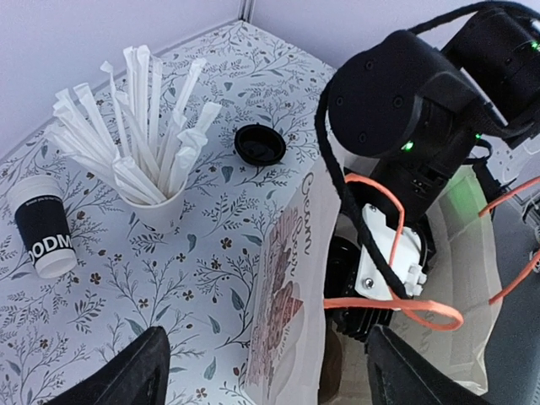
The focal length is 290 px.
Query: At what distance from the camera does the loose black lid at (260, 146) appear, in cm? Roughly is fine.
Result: 50 centimetres
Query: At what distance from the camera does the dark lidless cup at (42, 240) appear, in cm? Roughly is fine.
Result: 28 centimetres
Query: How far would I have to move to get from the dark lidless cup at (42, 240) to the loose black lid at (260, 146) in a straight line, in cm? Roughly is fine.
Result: 38 centimetres
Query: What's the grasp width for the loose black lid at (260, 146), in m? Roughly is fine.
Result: 0.09 metres
